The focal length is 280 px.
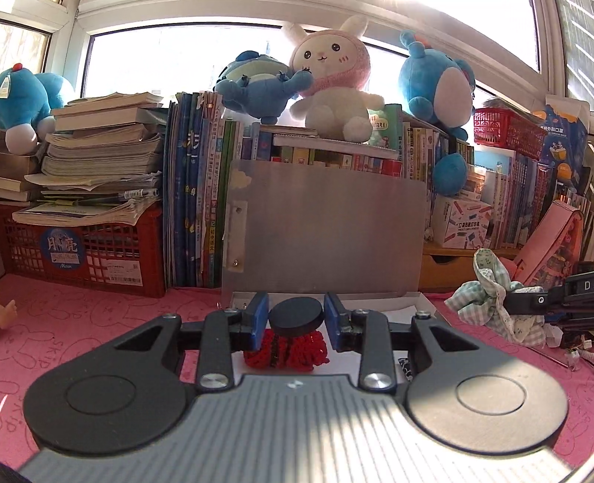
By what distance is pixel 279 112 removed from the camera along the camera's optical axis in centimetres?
41.6

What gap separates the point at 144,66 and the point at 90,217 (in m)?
0.443

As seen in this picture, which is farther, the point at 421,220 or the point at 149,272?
the point at 421,220

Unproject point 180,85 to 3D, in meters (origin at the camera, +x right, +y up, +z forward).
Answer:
(-0.251, 0.321, 0.503)

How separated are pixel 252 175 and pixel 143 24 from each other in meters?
0.488

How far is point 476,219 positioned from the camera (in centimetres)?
46.6

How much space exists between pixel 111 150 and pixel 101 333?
0.242 meters

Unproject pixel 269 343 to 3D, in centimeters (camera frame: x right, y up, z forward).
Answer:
(-2.8, -11.3, 26.9)

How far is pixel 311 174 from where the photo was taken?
0.396 metres

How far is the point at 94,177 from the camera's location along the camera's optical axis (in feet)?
0.955

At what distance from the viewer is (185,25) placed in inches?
17.87

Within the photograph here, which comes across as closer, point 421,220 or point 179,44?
point 421,220

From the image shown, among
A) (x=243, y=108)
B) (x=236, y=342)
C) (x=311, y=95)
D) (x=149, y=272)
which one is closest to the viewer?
(x=236, y=342)

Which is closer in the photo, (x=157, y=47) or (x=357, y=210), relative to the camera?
(x=357, y=210)

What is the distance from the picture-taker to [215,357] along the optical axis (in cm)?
7.0

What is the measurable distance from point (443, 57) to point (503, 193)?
1.019ft

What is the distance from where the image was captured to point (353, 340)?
0.102m

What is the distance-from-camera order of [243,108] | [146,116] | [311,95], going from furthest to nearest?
1. [311,95]
2. [243,108]
3. [146,116]

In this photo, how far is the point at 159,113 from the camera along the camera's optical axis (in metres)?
0.318

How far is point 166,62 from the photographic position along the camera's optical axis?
0.482 m

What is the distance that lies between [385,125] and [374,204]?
0.515 ft

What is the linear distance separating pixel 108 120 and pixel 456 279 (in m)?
0.646

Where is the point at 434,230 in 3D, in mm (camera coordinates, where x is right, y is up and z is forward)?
(273, 7, 503)
